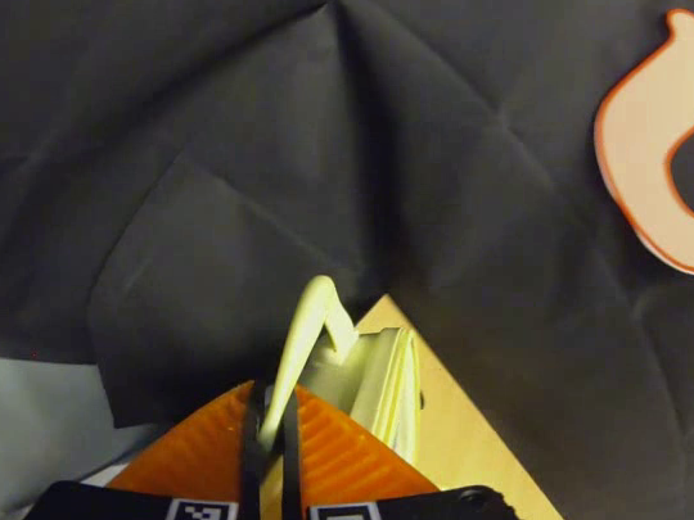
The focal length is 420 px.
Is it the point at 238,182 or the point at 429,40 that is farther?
the point at 238,182

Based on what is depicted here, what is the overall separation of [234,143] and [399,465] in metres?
0.592

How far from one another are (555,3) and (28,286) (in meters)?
1.028

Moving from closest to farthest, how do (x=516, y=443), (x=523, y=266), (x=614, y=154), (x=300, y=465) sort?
(x=300, y=465) < (x=614, y=154) < (x=523, y=266) < (x=516, y=443)

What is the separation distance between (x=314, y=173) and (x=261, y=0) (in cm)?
31.0

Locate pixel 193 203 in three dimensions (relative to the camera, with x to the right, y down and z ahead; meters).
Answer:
(-0.254, -0.105, 0.643)

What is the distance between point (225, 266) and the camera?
2.318 ft

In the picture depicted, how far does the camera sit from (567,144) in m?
0.465

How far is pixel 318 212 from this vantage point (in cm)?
66.6

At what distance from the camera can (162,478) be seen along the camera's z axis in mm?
81

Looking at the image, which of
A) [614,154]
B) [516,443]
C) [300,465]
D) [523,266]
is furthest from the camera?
[516,443]

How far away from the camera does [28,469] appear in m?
0.633

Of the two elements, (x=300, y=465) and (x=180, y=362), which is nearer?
(x=300, y=465)

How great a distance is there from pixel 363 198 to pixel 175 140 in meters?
0.312

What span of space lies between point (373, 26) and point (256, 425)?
55.4cm

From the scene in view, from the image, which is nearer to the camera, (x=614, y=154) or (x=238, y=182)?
(x=614, y=154)

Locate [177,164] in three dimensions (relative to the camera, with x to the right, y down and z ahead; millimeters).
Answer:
(-267, -170, 597)

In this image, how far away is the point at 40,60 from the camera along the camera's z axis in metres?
0.273

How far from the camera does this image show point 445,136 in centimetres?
52.6

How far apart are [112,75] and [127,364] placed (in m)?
0.707

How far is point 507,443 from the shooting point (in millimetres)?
711

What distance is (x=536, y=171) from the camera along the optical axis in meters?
0.498

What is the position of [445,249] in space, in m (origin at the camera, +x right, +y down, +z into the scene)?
(0.150, -0.015, 0.612)
